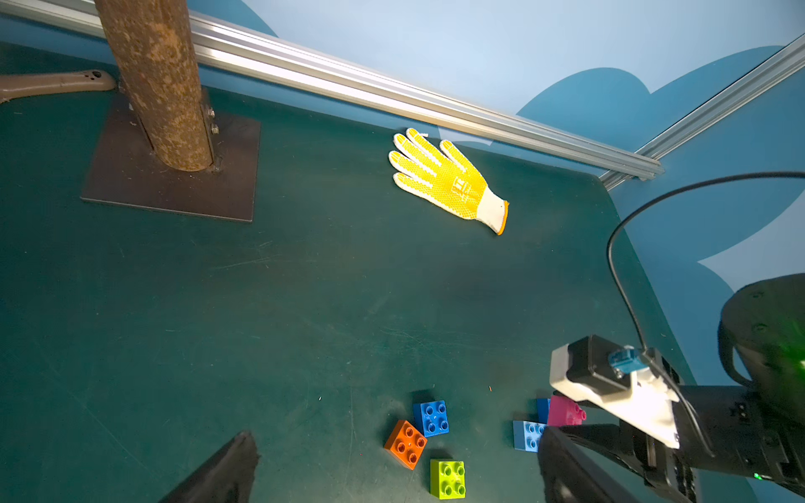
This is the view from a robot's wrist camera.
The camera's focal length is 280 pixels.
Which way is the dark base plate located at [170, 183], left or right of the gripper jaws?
Looks like left.
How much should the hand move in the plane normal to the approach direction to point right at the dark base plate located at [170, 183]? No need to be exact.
You'd move 24 cm to the left and 3 cm up.
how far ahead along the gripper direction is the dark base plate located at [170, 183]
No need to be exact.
Approx. 24 cm.
